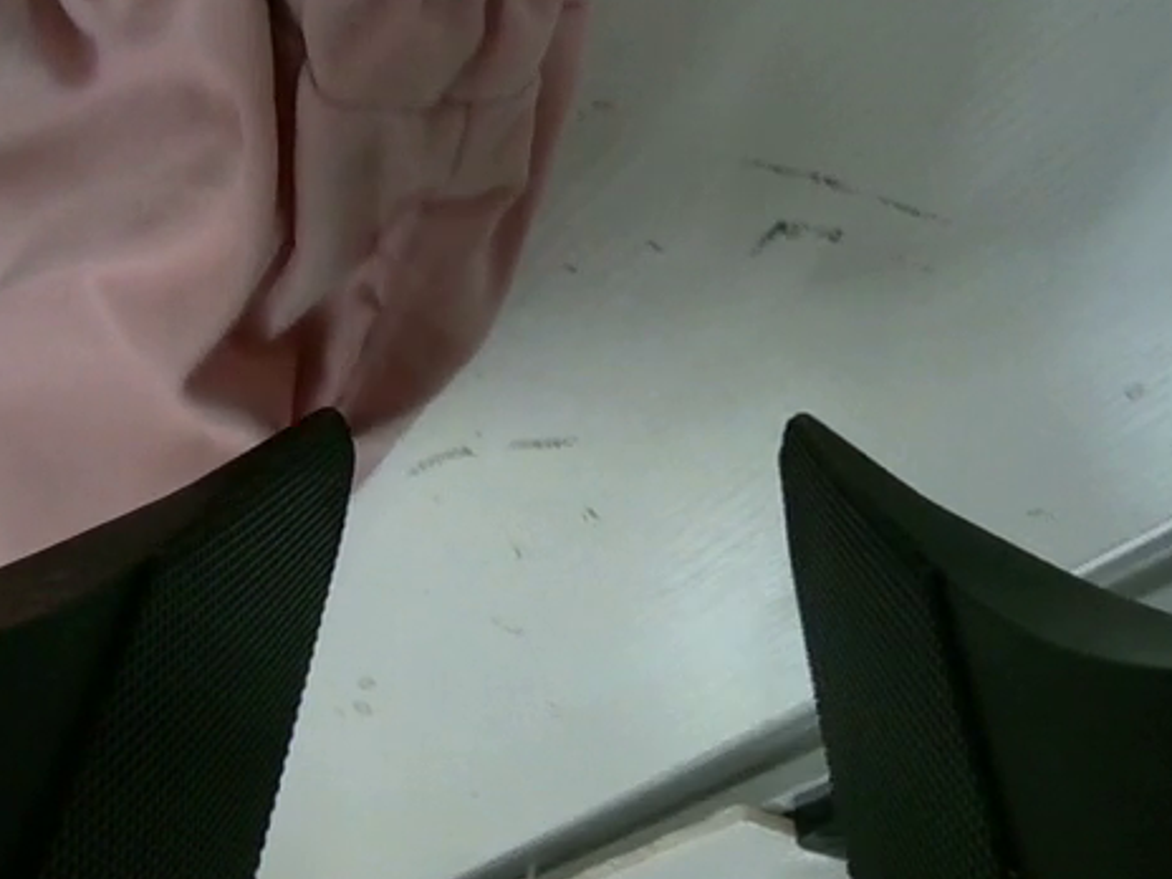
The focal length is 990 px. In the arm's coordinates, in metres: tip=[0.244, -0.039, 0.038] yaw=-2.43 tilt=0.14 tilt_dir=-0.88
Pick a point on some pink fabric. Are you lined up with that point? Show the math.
Pink fabric: at (190, 3)
Where the gripper would land: (568, 301)
Gap right in the image ≈ -0.047 m
Gap up in the image ≈ 0.058 m
Image right, in the arm's axes = (cos(yaw), sin(yaw)) = (cos(-2.43), sin(-2.43)) = (-0.757, -0.653)
Image up, in the arm's axes = (-sin(yaw), cos(yaw)) = (0.653, -0.757)
Move = gap right × image right + gap up × image up = -0.047 × (-0.757, -0.653) + 0.058 × (0.653, -0.757) = (0.073, -0.013) m
New position = tip + move = (0.244, -0.039) + (0.073, -0.013) = (0.317, -0.052) m
Length of the move = √(0.073² + (-0.013)²) = 0.074 m
Lined up (within 0.02 m)? 0.074 ≥ 0.02, so no
